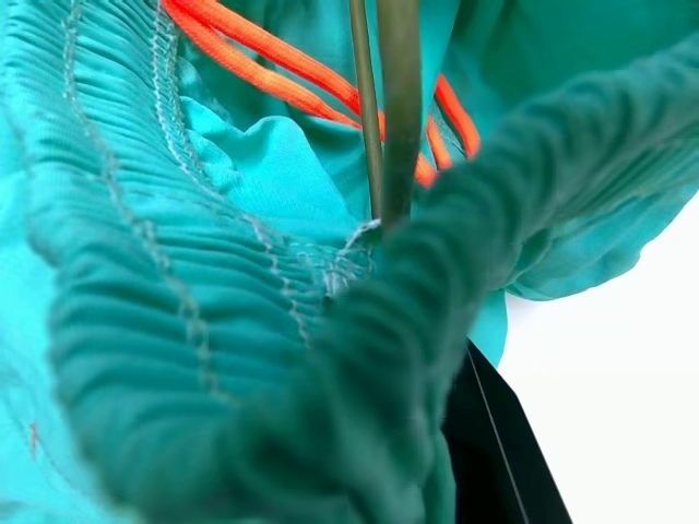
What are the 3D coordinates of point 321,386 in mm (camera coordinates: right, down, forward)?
(-3, 17, 60)

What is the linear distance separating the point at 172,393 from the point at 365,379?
2.9 centimetres

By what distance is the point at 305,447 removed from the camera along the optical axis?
0.055 m

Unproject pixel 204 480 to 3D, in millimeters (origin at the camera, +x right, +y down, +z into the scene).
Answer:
(-17, 26, 51)

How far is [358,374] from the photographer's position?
63 mm

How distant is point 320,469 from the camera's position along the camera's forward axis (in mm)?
55

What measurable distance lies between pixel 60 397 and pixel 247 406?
0.028m

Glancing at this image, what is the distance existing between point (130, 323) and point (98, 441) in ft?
0.063

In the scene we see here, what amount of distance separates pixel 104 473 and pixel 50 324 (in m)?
0.027

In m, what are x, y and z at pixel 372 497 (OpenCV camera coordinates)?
(0.004, 0.031, 0.057)

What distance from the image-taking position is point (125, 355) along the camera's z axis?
2.58 inches

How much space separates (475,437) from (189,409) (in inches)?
1.68

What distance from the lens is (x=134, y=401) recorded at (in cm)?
6.0

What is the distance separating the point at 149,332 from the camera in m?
0.070

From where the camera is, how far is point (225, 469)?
0.052 m

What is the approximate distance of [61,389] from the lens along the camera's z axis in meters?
0.061

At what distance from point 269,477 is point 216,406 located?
1.6cm

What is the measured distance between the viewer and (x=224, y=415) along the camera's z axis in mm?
59
